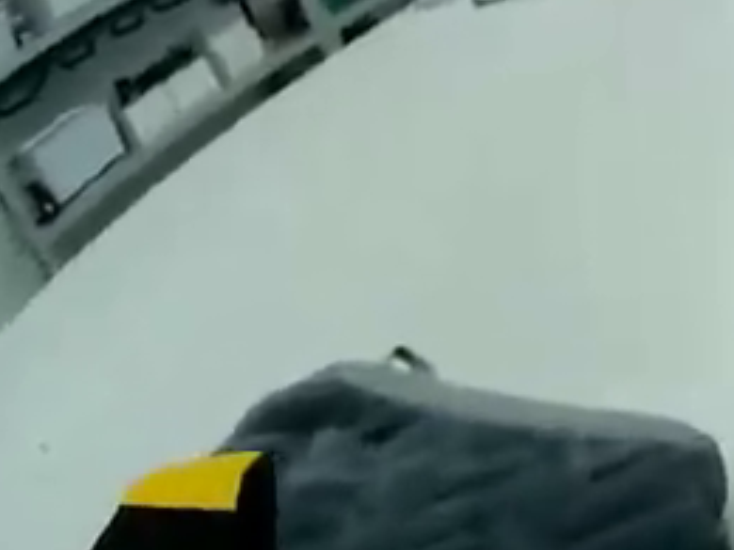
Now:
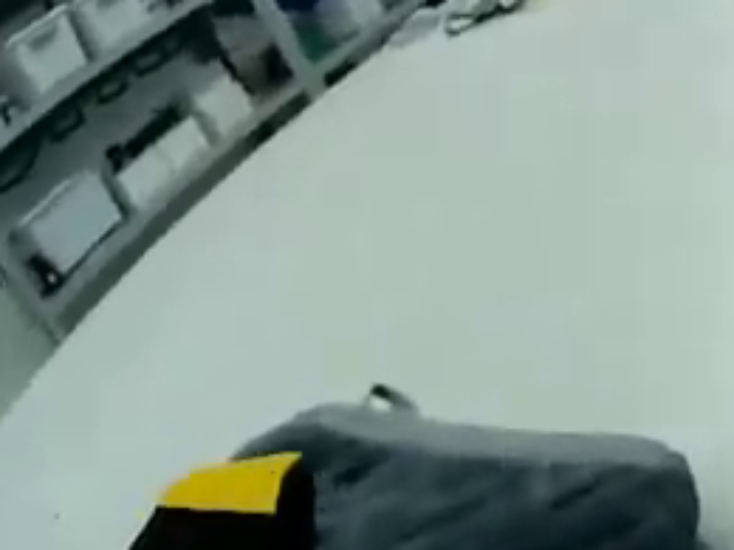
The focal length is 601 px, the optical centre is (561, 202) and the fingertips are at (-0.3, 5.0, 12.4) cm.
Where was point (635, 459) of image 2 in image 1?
[670, 438]
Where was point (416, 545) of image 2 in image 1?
[451, 506]
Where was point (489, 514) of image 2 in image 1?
[524, 482]
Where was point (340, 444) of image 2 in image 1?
[368, 402]
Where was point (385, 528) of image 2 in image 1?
[416, 488]
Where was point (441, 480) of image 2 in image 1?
[474, 445]
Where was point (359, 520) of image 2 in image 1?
[388, 478]
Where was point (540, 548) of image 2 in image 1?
[575, 518]
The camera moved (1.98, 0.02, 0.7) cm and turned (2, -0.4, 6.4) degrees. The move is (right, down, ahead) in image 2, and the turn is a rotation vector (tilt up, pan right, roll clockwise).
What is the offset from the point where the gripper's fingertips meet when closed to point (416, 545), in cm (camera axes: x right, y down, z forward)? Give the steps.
Match in image 1: (451, 506)
Lens distortion: too large to triangulate
Estimated depth ≈ 14.9 cm
Right of the camera ≈ -4.2 cm
Down from the camera ≈ 9.9 cm
Offset = (right, down, depth) - fingertips = (-4.2, 9.9, 14.9) - (-0.3, 5.0, 12.4) = (-3.9, 4.9, 2.5) cm
Between the fingers? no
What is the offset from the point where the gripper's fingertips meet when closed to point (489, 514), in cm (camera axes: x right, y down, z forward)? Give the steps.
Match in image 1: (524, 482)
Lens distortion: too large to triangulate
Estimated depth ≈ 15.0 cm
Right of the camera ≈ -2.0 cm
Down from the camera ≈ 8.7 cm
Offset = (right, down, depth) - fingertips = (-2.0, 8.7, 15.0) - (-0.3, 5.0, 12.4) = (-1.7, 3.7, 2.6) cm
Between the fingers? no
